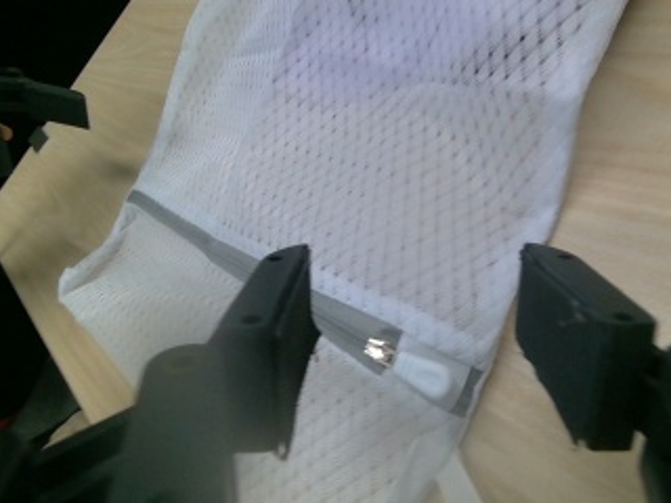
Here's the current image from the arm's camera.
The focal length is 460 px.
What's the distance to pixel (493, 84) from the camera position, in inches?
It's roughly 6.7 in from the lens.
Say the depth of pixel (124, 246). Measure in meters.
Its depth is about 0.318 m.
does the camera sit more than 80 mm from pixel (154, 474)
No
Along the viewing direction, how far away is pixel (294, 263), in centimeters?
That's 9.7 cm.
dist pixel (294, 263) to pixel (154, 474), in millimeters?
Roughly 51 mm.
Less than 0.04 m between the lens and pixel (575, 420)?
No
